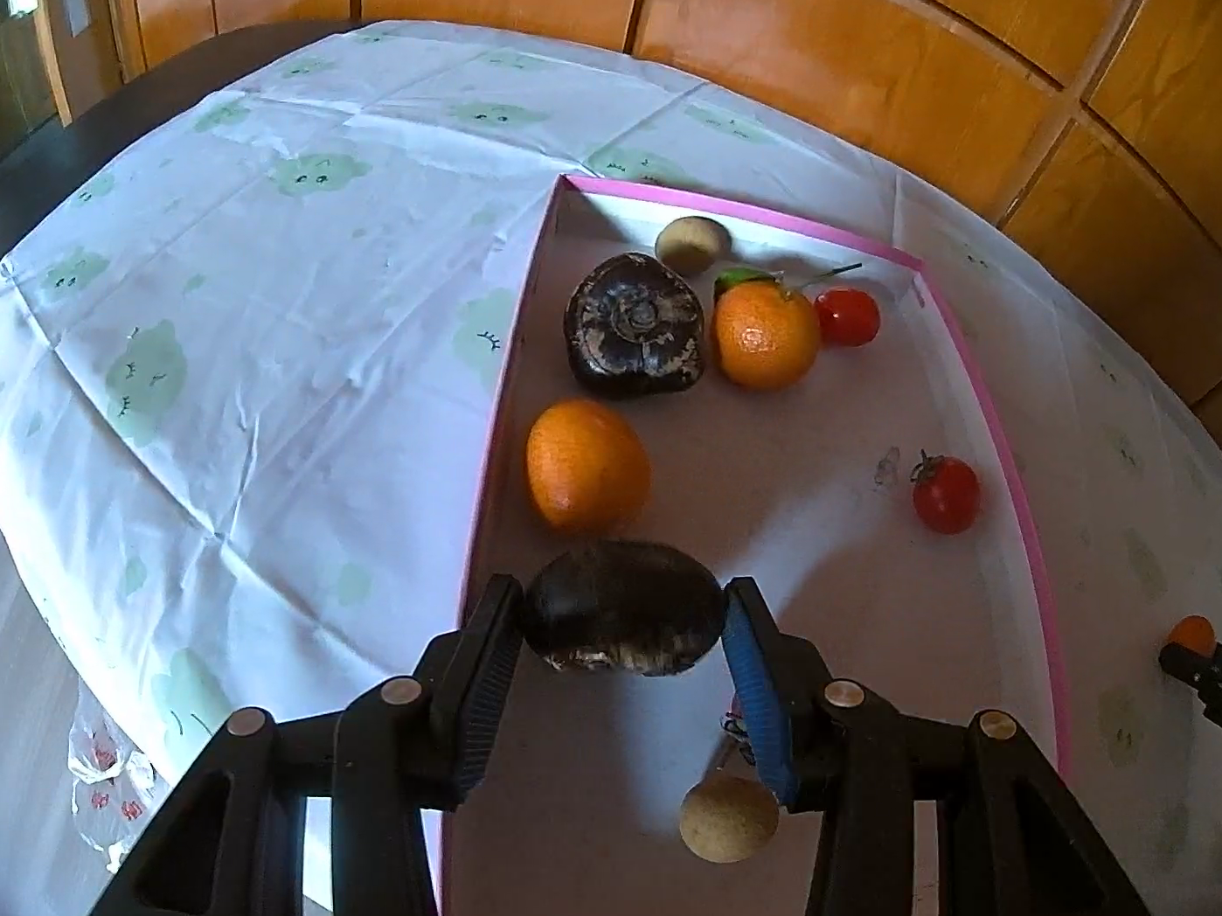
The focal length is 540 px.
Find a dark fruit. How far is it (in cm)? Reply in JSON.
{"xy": [612, 604], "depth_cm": 10.3}
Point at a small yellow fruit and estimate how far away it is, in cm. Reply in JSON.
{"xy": [728, 817], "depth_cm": 10.3}
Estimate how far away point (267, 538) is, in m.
0.139
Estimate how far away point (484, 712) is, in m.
0.079
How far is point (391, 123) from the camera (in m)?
0.280
